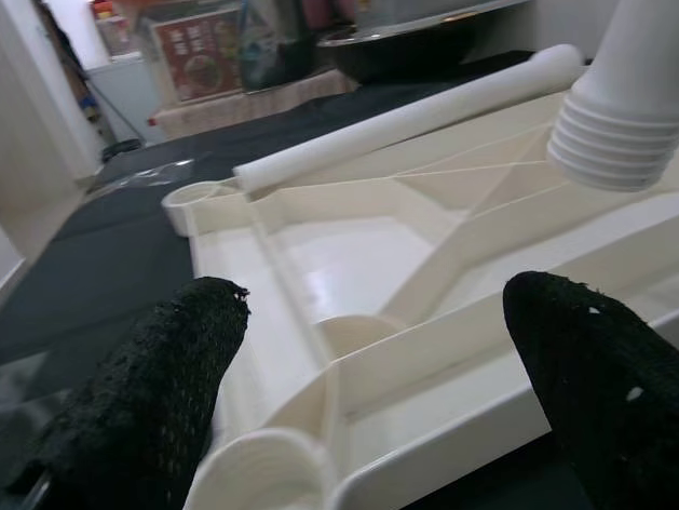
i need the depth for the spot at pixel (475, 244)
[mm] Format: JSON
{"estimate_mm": 276}

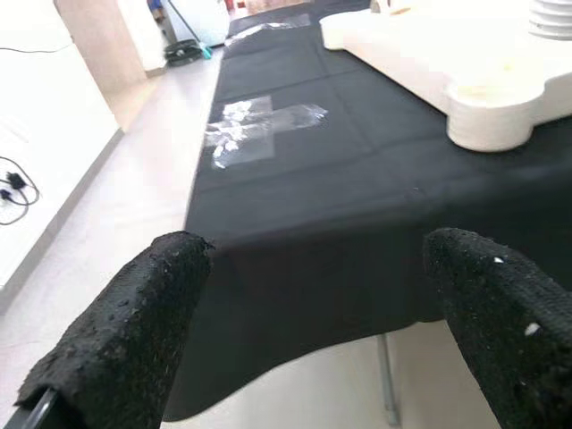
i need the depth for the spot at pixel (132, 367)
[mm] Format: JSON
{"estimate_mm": 60}

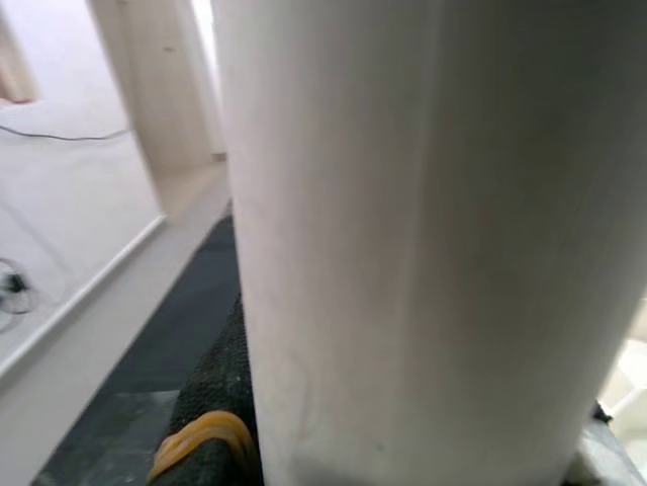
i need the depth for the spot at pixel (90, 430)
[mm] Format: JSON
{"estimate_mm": 270}

